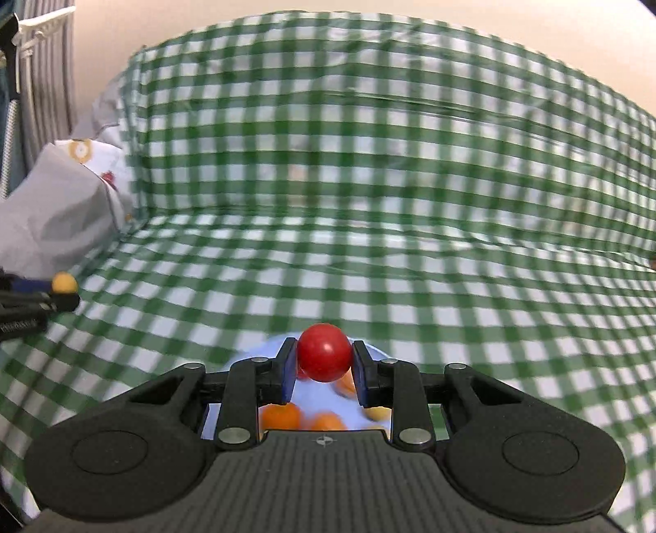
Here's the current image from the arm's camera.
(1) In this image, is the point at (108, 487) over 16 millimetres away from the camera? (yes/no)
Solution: Yes.
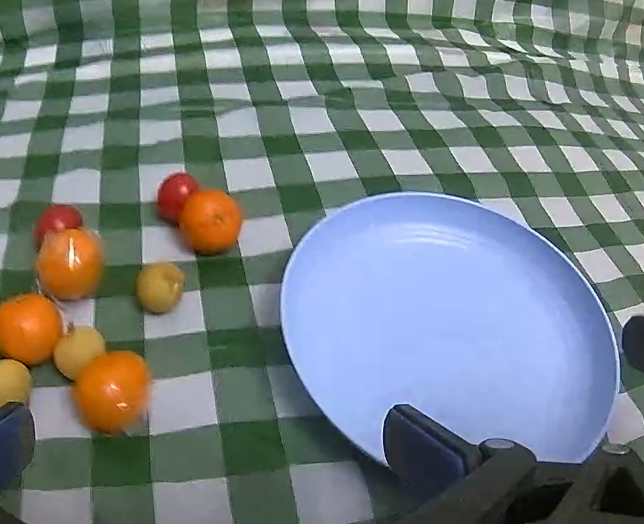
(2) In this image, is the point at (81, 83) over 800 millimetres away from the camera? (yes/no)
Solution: No.
